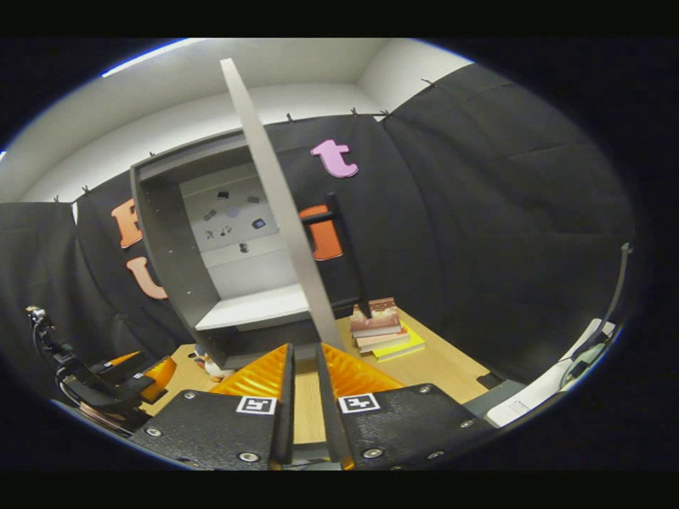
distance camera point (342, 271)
39.5 inches
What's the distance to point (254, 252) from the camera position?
32.8 inches
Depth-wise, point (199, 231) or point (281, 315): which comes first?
point (281, 315)
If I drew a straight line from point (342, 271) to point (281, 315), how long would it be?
18.7 inches
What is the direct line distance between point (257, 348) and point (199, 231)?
23.1 inches
